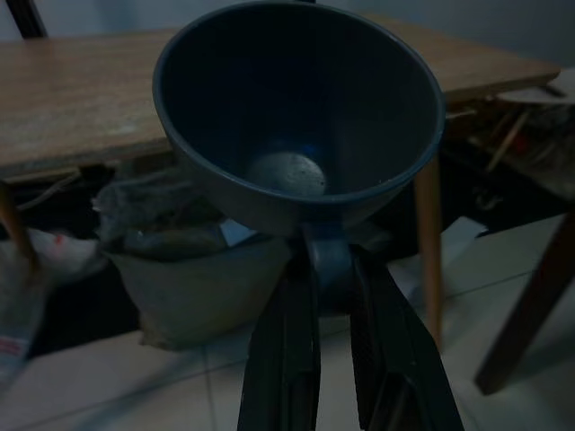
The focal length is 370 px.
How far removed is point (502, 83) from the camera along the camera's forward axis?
44.0 cm

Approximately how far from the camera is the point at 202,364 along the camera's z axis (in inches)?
33.61

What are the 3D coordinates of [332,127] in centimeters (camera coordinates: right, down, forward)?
(2.0, -3.8, 16.3)

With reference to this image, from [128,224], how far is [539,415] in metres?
0.917

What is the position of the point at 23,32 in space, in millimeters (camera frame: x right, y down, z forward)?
(-750, -508, 1026)

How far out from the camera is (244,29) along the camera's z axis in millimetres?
129

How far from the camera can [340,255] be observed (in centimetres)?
9.1

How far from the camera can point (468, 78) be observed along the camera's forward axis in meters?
0.434

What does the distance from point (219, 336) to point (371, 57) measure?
85.7cm

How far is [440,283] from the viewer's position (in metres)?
0.720

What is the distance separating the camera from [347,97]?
152 mm

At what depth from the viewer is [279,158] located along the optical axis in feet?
0.553

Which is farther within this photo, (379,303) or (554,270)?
(554,270)

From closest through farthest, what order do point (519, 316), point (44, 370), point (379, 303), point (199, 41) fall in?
point (379, 303)
point (199, 41)
point (519, 316)
point (44, 370)

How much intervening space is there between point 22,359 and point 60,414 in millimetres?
194

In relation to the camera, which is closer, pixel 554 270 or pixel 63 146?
pixel 63 146

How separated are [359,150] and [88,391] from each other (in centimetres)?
91.9

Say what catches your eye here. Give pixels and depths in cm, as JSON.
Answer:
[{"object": "bowl", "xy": [296, 118], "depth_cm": 16.5}]
